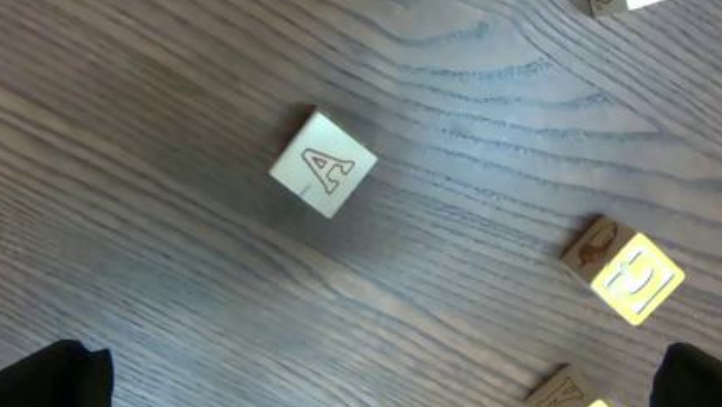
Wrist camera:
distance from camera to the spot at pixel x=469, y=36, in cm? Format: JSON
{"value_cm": 22.8}
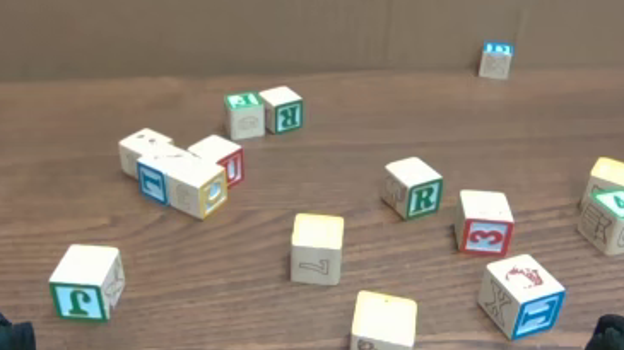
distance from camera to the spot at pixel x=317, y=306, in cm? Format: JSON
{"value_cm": 32.9}
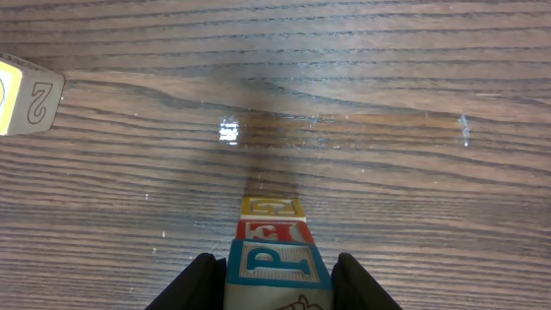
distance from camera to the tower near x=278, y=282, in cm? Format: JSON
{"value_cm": 8.7}
